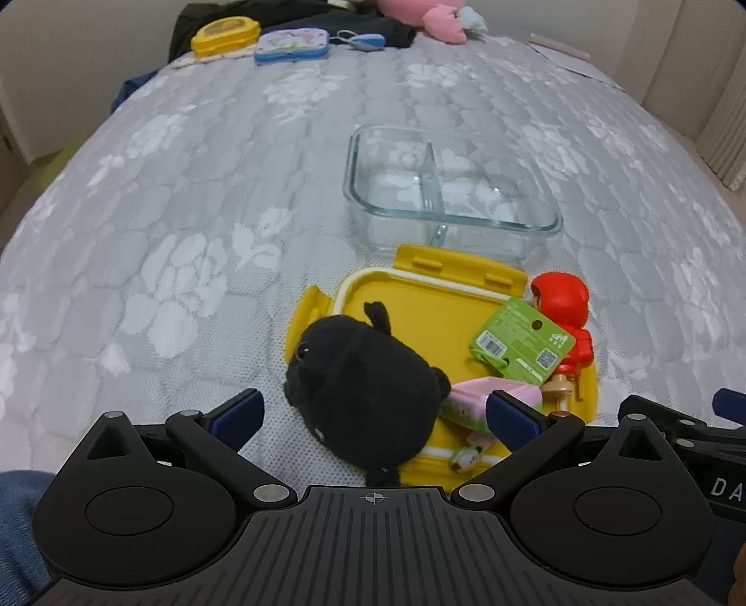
The black plush at (x=363, y=392): how wide?
0.09 m
Which is nearer to the camera, would you say: the yellow lid at (x=226, y=34) or the pink plush at (x=436, y=15)?
The yellow lid
Which one's further back, the grey quilted mattress at (x=154, y=278) or the black plush at (x=363, y=392)?
The grey quilted mattress
